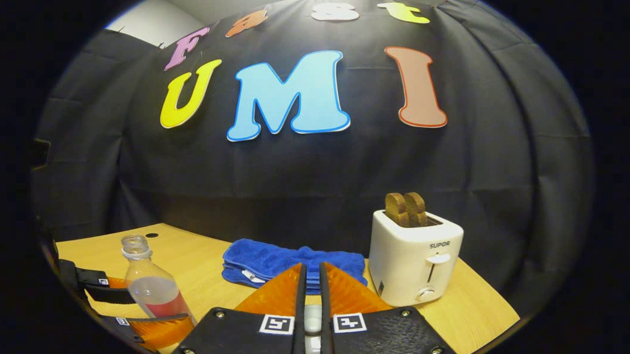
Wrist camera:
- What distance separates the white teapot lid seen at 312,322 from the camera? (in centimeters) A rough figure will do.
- approximately 6 cm
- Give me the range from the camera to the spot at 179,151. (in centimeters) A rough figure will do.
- approximately 54 cm
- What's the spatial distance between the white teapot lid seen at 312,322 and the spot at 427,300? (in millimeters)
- approximately 272 mm
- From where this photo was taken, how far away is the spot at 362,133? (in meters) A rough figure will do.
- approximately 0.45 m
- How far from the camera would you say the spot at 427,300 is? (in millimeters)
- approximately 196 mm
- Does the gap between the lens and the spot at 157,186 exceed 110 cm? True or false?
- false
